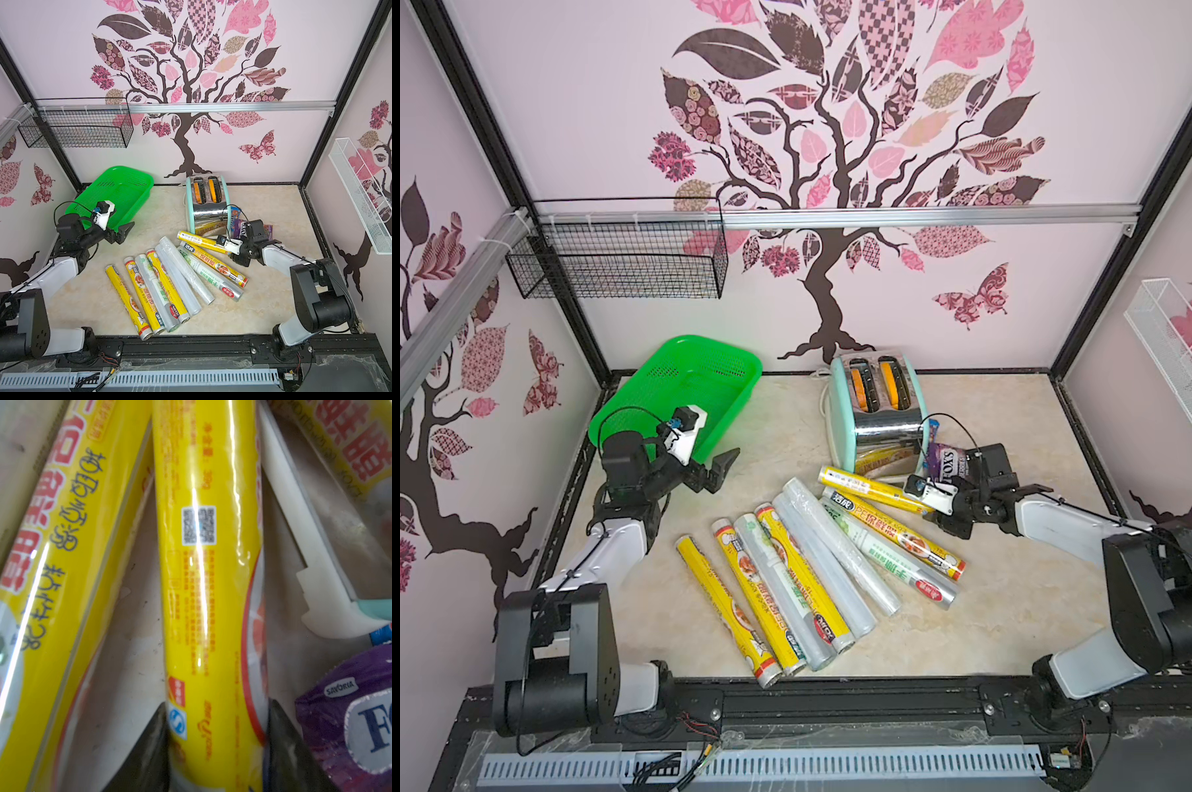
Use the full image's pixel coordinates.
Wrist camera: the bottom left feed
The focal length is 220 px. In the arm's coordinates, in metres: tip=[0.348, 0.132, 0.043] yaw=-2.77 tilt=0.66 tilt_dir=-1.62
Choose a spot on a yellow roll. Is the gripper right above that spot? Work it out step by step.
Yellow roll: pixel (206, 552)
Where the gripper would land: (218, 713)
Error right in the image ≈ -0.014 m
Error up in the image ≈ 0.057 m
Image right, in the arm's axes = (cos(yaw), sin(yaw)) = (cos(-2.77), sin(-2.77)) = (-0.932, -0.363)
Image up, in the arm's axes = (-sin(yaw), cos(yaw)) = (0.363, -0.932)
Move = error right * image right + error up * image up = -0.014 * (-0.932, -0.363) + 0.057 * (0.363, -0.932) = (0.034, -0.048) m
New position = tip + move = (0.348, 0.132) + (0.034, -0.048) = (0.382, 0.084) m
Length of the move = sqrt(0.034^2 + (-0.048)^2) = 0.059 m
Lined up (within 0.02 m)? 0.059 >= 0.02, so no
